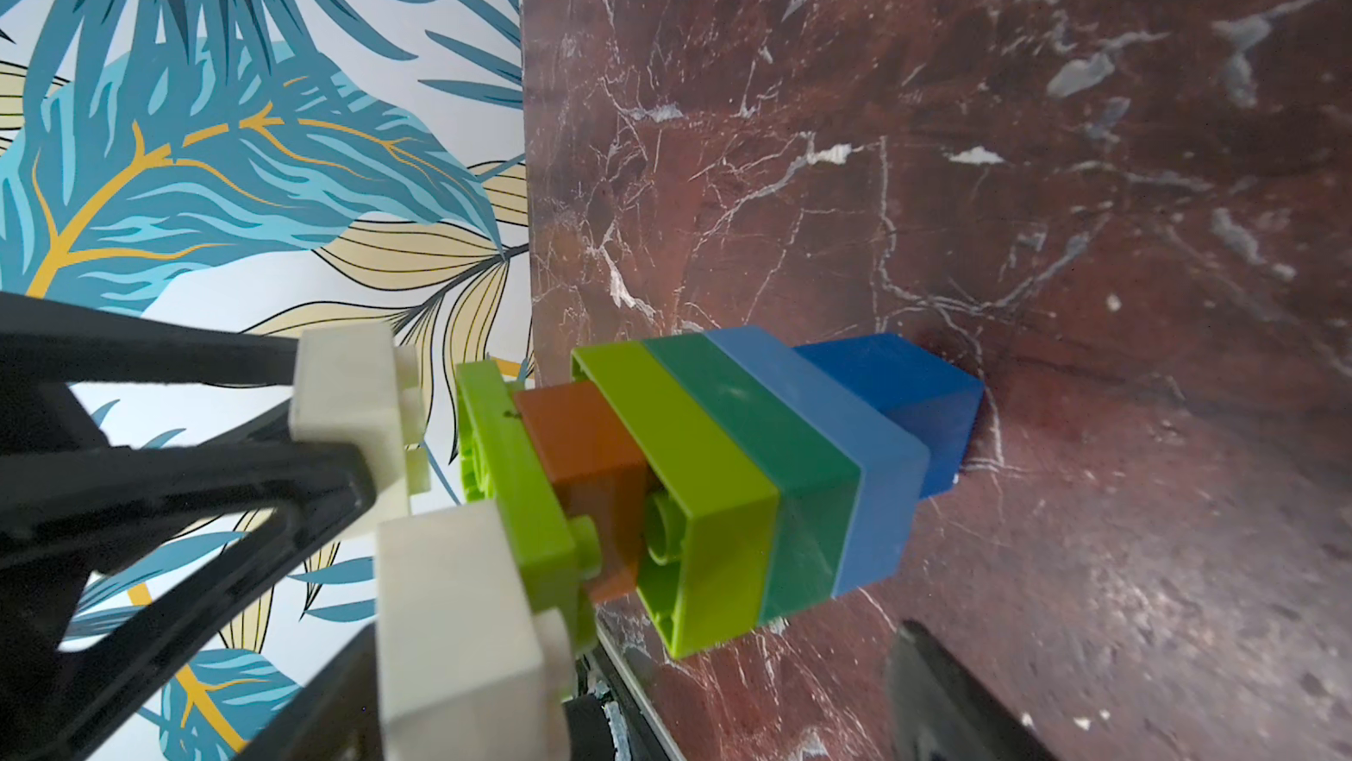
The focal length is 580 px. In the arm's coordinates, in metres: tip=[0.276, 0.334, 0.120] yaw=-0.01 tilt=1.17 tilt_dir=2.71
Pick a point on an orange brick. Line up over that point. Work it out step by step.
Orange brick: pixel (585, 447)
Going straight down, the gripper lands at: (1058, 530)
Gap right in the picture: about -0.018 m
Gap up in the picture: about 0.027 m
Picture right, in the arm's axes = (cos(yaw), sin(yaw)) = (cos(-0.01), sin(-0.01)) = (1.000, -0.010)
Picture up, in the arm's axes = (-sin(yaw), cos(yaw)) = (0.010, 1.000)
Move = gap right * picture right + gap up * picture up = -0.018 * (1.000, -0.010) + 0.027 * (0.010, 1.000) = (-0.018, 0.027) m
New position = tip + move = (0.276, 0.334) + (-0.018, 0.027) = (0.258, 0.361) m
Length of the move = sqrt((-0.018)^2 + 0.027^2) = 0.032 m
Lined up before moving (within 0.02 m)? 0.032 >= 0.02, so no
